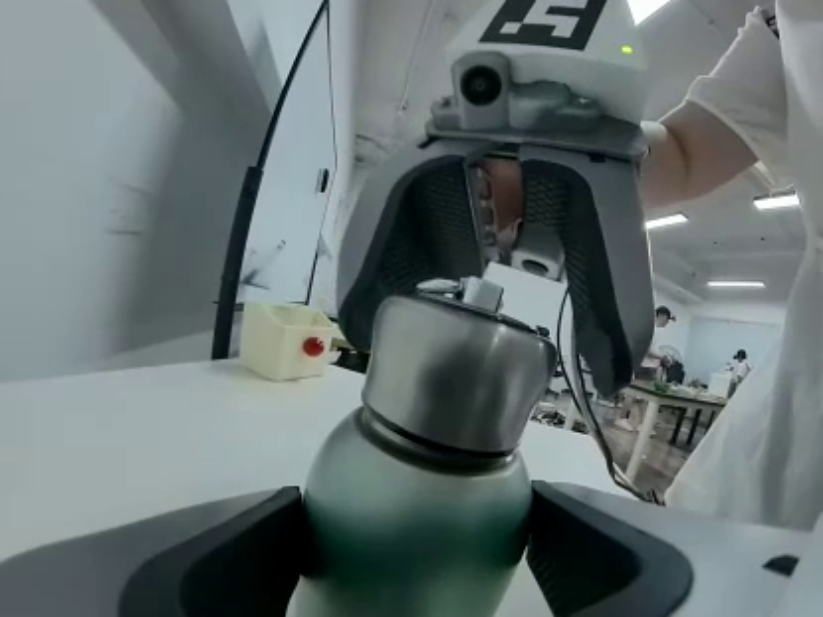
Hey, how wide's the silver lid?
50 mm.

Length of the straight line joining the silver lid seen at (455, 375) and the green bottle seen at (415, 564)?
54 mm.

